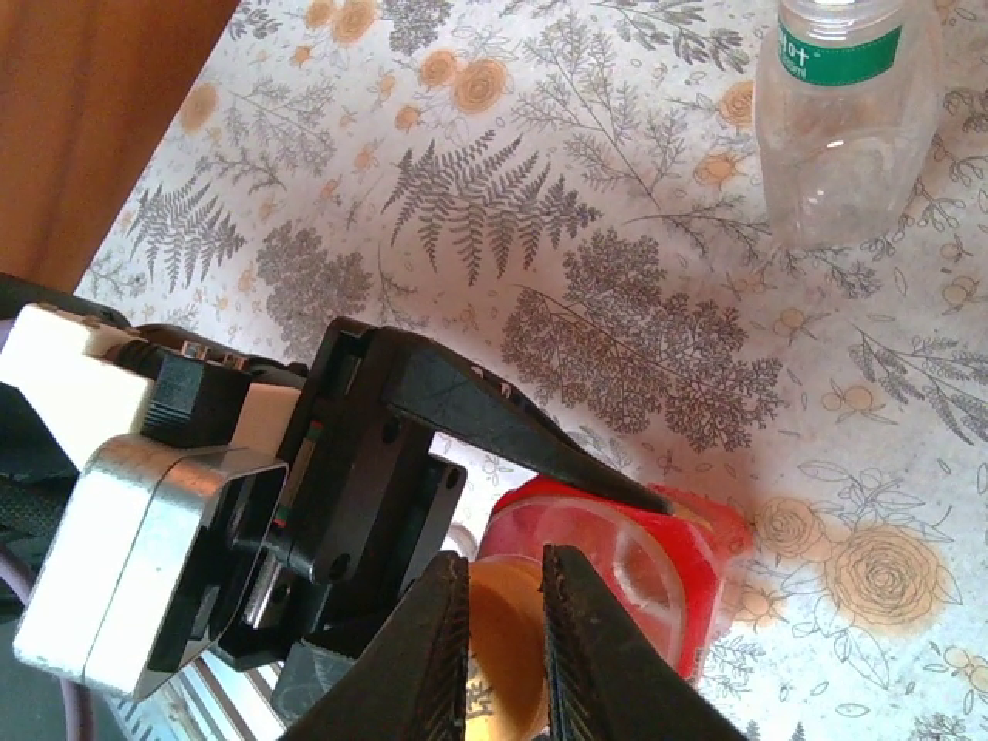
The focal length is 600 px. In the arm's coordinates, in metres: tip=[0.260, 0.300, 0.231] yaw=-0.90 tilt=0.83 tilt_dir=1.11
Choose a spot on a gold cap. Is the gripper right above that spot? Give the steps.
Gold cap: pixel (505, 625)
Spot straight below the gripper: (512, 576)
Error right in the picture ≈ -0.001 m
Error up in the picture ≈ -0.007 m
Picture right, in the arm's axes = (cos(yaw), sin(yaw)) = (cos(-0.90), sin(-0.90)) = (0.622, -0.783)
Picture up, in the arm's axes = (-sin(yaw), cos(yaw)) = (0.783, 0.622)
Move = error right × picture right + error up × picture up = -0.001 × (0.622, -0.783) + (-0.007) × (0.783, 0.622) = (-0.006, -0.004) m
New position = tip + move = (0.260, 0.300) + (-0.006, -0.004) = (0.254, 0.296) m
Distance to move = √((-0.006)² + (-0.004)²) = 0.007 m
Lined up (within 0.02 m)? 0.007 < 0.02, so yes
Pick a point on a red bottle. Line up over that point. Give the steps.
Red bottle: pixel (687, 564)
Spot straight below the gripper: (512, 576)
Error right in the picture ≈ 0.020 m
Error up in the picture ≈ -0.001 m
Picture right, in the arm's axes = (cos(yaw), sin(yaw)) = (cos(-0.90), sin(-0.90)) = (0.622, -0.783)
Picture up, in the arm's axes = (-sin(yaw), cos(yaw)) = (0.783, 0.622)
Move = error right × picture right + error up × picture up = 0.020 × (0.622, -0.783) + (-0.001) × (0.783, 0.622) = (0.012, -0.016) m
New position = tip + move = (0.260, 0.300) + (0.012, -0.016) = (0.272, 0.284) m
Distance to move = √(0.012² + (-0.016)²) = 0.02000 m
Lined up already (within 0.02 m)? 0.02000 ≥ 0.02, so no
